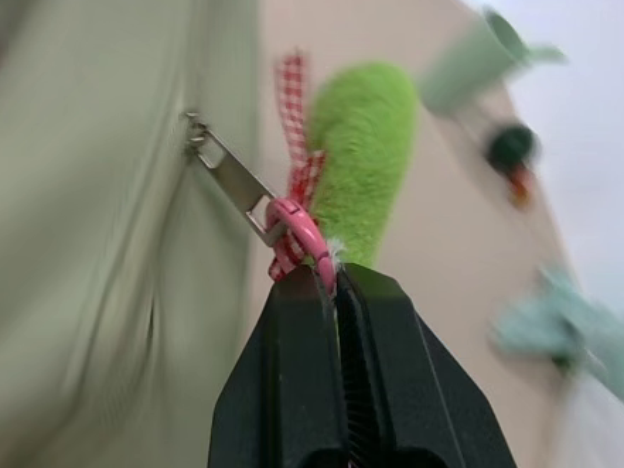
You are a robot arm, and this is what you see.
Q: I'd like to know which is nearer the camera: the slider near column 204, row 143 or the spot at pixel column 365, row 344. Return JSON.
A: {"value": "spot at pixel column 365, row 344"}
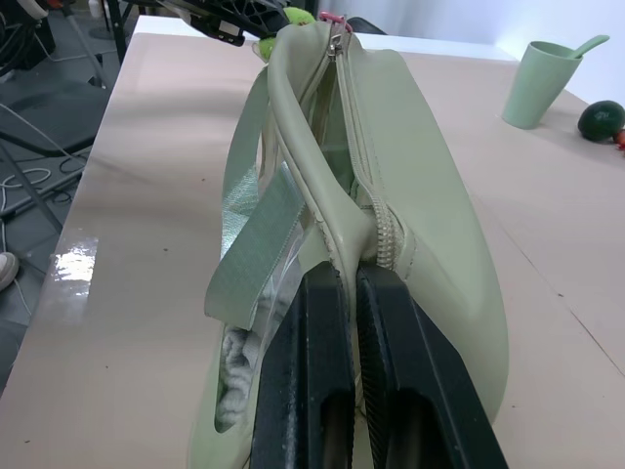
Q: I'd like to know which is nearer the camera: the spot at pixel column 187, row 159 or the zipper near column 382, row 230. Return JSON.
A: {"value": "zipper near column 382, row 230"}
